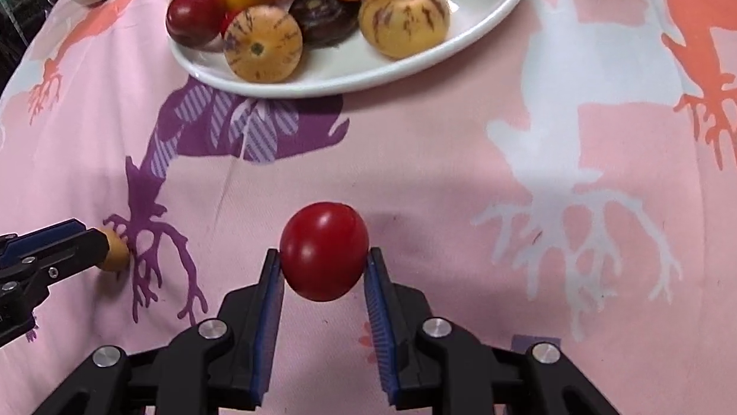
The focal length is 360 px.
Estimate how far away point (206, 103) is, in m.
0.228
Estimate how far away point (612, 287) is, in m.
0.116
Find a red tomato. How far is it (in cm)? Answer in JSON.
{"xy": [325, 249], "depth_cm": 10.9}
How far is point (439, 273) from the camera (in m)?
0.148
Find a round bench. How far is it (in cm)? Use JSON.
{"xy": [598, 160], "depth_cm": 13.6}
